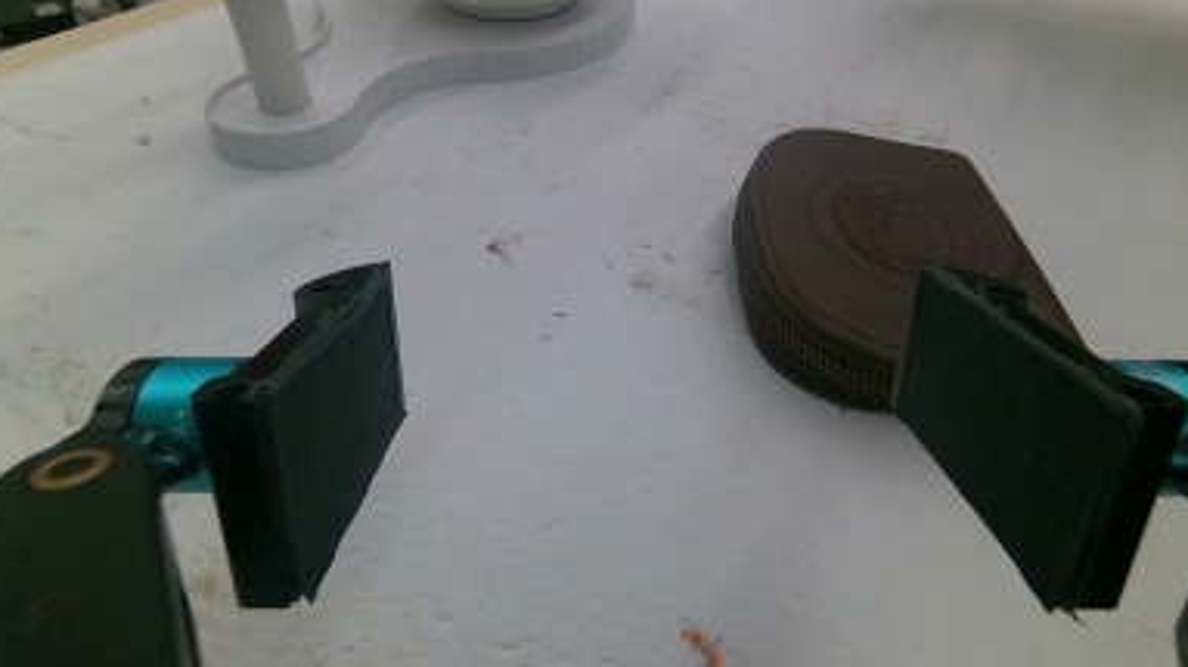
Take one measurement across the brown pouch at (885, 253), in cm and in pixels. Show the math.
Real size ≈ 8.9 cm
Edge pixels: (742, 304), (1002, 212)
Size in the image = sqrt((1002 - 742)^2 + (304 - 212)^2) = 276 px
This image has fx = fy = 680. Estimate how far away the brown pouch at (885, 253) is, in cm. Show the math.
Depth = focal length * real size / size in the image = 680 * 8.9 / 276 = 21.9 cm
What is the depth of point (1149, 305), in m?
0.228
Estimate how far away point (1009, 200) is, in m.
0.269
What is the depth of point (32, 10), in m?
1.642
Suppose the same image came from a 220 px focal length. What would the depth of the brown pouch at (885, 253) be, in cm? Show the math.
Depth = focal length * real size / size in the image = 220 * 8.9 / 276 = 7.1 cm
